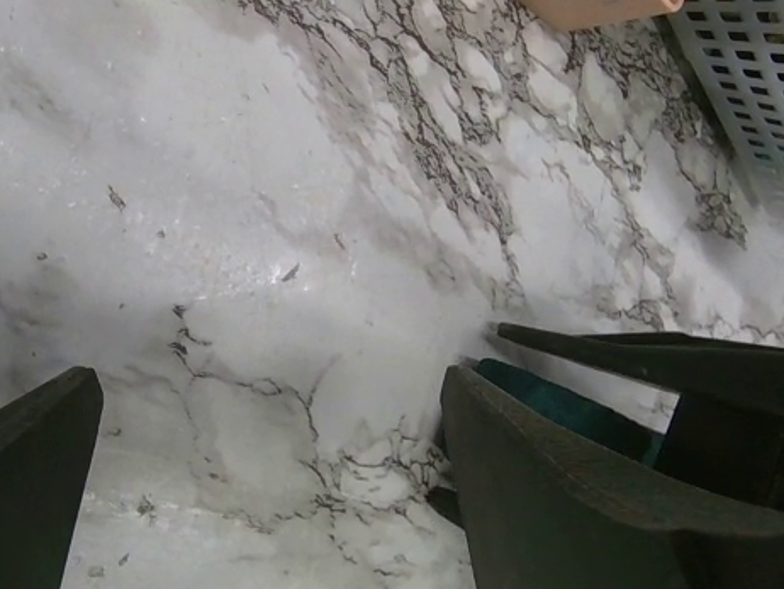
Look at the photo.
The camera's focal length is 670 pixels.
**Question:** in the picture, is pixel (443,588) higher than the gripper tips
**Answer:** No.

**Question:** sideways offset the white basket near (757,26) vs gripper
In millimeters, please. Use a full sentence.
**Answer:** The off-center distance of the white basket near (757,26) from the gripper centerline is 175mm right.

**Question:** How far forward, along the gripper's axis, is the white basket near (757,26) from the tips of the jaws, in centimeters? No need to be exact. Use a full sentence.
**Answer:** Along where the gripper points, the separation between its tips and the white basket near (757,26) is 15cm.

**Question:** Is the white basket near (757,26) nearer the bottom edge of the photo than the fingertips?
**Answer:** No.

